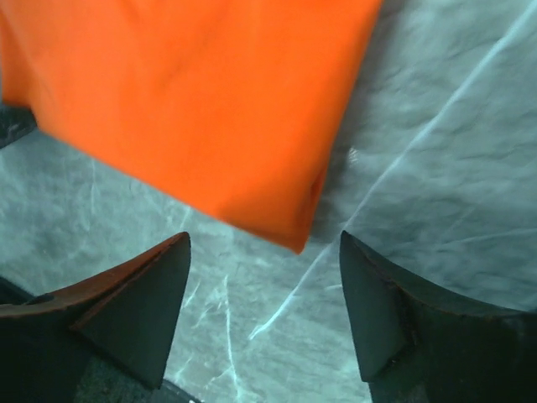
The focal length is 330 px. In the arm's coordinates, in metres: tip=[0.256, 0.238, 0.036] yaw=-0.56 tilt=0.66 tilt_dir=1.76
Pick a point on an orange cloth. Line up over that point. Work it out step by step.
Orange cloth: at (213, 100)
Going straight down, the gripper lands at: (269, 235)
Offset right in the picture ≈ -0.028 m
Offset up in the picture ≈ 0.059 m
Picture right, in the arm's axes = (cos(yaw), sin(yaw)) = (cos(-0.56), sin(-0.56)) = (0.847, -0.531)
Picture up, in the arm's axes = (-sin(yaw), cos(yaw)) = (0.531, 0.847)
Move = offset right × picture right + offset up × picture up = -0.028 × (0.847, -0.531) + 0.059 × (0.531, 0.847) = (0.008, 0.065) m
Goal = tip + move = (0.256, 0.238) + (0.008, 0.065) = (0.264, 0.303) m
Distance to move = √(0.008² + 0.065²) = 0.065 m
Already lined up (within 0.02 m)? 0.065 ≥ 0.02, so no
